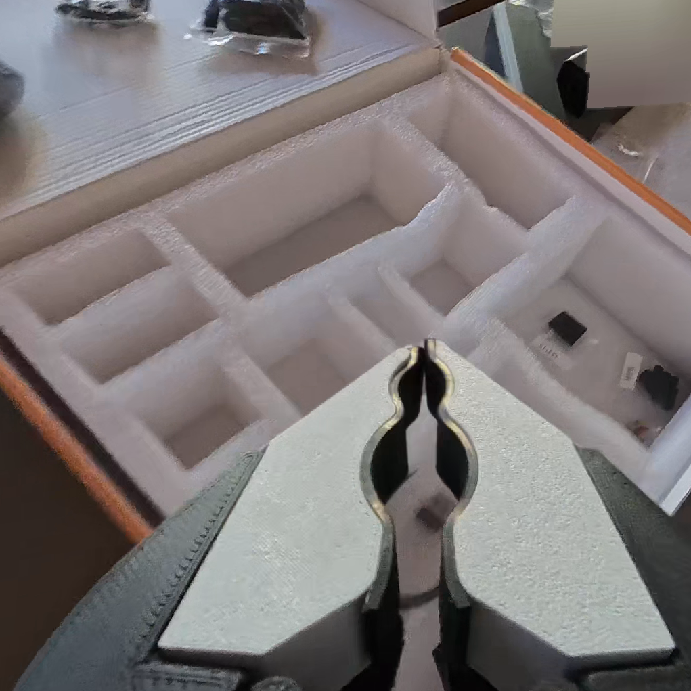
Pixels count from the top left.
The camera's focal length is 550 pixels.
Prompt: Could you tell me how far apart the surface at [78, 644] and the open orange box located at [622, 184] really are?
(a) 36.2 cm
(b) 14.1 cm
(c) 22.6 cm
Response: a

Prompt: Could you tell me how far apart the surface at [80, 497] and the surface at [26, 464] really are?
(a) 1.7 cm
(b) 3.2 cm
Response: b

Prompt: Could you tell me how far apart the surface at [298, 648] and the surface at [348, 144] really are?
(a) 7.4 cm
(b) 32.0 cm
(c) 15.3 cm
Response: b

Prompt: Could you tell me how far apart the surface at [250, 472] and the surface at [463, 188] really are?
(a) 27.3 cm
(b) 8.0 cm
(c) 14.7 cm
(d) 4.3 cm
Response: a

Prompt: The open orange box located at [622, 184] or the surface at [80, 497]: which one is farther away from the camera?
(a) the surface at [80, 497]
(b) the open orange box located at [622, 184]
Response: b

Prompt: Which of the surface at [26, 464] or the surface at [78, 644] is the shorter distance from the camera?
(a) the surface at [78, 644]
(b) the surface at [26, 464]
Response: a

